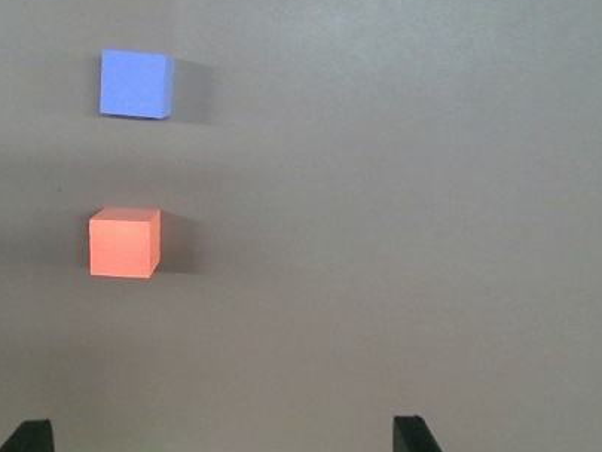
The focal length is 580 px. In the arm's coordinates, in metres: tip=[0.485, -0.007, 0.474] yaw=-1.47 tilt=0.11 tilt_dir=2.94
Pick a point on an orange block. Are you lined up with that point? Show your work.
Orange block: at (125, 234)
Where the gripper would land: (262, 175)
Gap right in the picture ≈ -0.138 m
Gap up in the picture ≈ -0.048 m
Picture right, in the arm's axes = (cos(yaw), sin(yaw)) = (cos(-1.47), sin(-1.47)) = (0.101, -0.995)
Picture up, in the arm's axes = (-sin(yaw), cos(yaw)) = (0.995, 0.101)
Move = gap right · picture right + gap up · picture up = -0.138 · (0.101, -0.995) + (-0.048) · (0.995, 0.101) = (-0.062, 0.132) m
Goal = tip + move = (0.485, -0.007) + (-0.062, 0.132) = (0.423, 0.125) m
Distance to move = √((-0.062)² + 0.132²) = 0.146 m
Lined up (within 0.02 m)? 0.146 ≥ 0.02, so no
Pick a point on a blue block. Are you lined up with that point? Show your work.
Blue block: at (134, 78)
Where the gripper would land: (262, 175)
Gap right in the picture ≈ -0.118 m
Gap up in the picture ≈ 0.105 m
Picture right, in the arm's axes = (cos(yaw), sin(yaw)) = (cos(-1.47), sin(-1.47)) = (0.101, -0.995)
Picture up, in the arm's axes = (-sin(yaw), cos(yaw)) = (0.995, 0.101)
Move = gap right · picture right + gap up · picture up = -0.118 · (0.101, -0.995) + 0.105 · (0.995, 0.101) = (0.093, 0.128) m
Goal = tip + move = (0.485, -0.007) + (0.093, 0.128) = (0.578, 0.121) m
Distance to move = √(0.093² + 0.128²) = 0.158 m
Lined up (within 0.02 m)? 0.158 ≥ 0.02, so no
